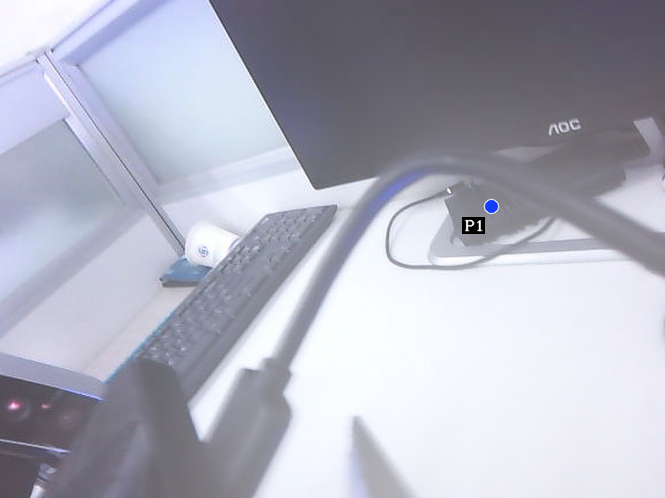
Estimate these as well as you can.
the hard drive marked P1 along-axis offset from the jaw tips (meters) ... 0.365
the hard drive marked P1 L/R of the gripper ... right
